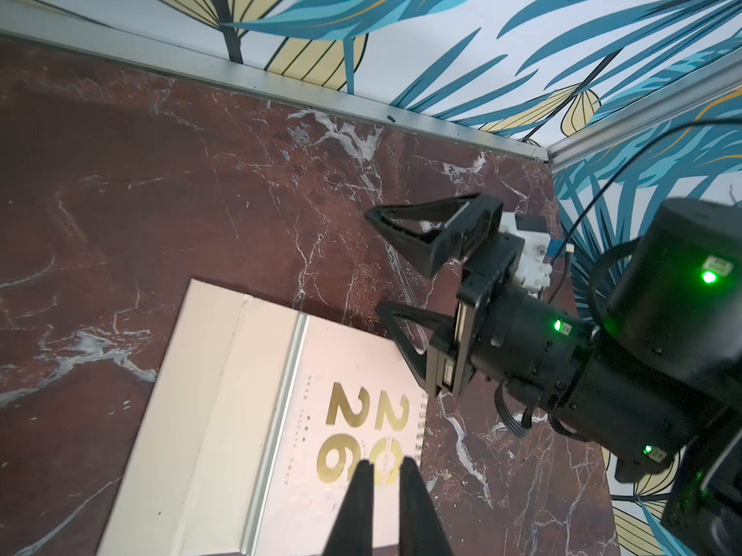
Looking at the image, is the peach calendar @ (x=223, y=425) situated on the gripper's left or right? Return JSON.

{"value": "left"}

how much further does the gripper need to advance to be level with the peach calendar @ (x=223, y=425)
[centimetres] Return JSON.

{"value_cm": 9.3}

